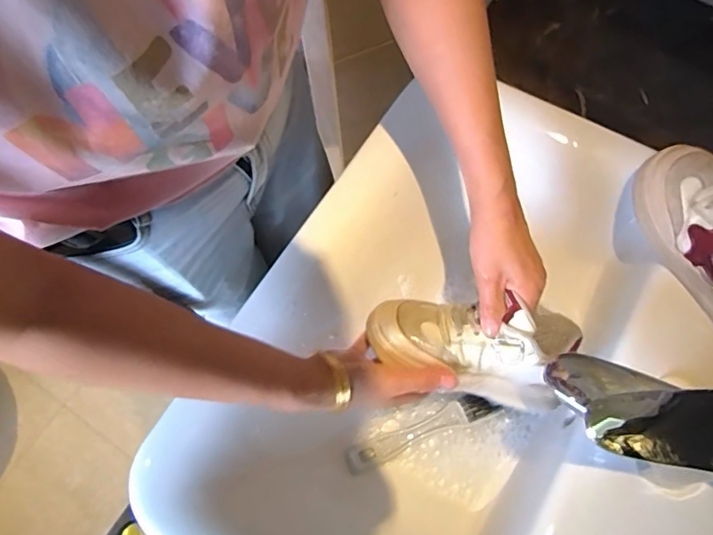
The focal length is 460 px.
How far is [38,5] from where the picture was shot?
14.6cm

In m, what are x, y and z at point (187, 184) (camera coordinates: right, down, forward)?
(-0.119, -0.058, 0.325)

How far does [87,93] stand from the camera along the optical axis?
7.00 inches

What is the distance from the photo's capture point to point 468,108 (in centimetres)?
33.3

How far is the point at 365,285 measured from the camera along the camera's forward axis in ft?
1.550

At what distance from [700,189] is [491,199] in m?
0.198

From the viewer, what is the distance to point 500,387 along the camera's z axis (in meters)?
0.406

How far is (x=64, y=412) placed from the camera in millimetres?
1152

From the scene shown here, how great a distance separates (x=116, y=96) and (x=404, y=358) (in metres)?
0.282

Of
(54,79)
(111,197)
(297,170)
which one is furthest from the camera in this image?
(297,170)

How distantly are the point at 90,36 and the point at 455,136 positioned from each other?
0.839ft

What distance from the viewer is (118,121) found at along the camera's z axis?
193 mm

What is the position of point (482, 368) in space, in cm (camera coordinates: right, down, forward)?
(10.7, 8.6, 39.0)

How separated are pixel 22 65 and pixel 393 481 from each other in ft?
1.473

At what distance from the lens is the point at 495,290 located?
1.191 ft

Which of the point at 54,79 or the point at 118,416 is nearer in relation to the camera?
the point at 54,79

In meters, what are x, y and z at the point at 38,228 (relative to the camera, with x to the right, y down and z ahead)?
(-0.213, -0.026, 0.310)

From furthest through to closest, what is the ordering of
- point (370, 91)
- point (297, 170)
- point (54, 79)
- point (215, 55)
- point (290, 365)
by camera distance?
point (370, 91)
point (297, 170)
point (290, 365)
point (215, 55)
point (54, 79)

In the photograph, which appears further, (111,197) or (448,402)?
(448,402)

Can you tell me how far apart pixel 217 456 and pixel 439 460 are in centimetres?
22.2

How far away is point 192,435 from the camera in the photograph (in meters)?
0.404

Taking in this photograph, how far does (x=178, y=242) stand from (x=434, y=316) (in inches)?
8.97

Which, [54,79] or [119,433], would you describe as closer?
[54,79]
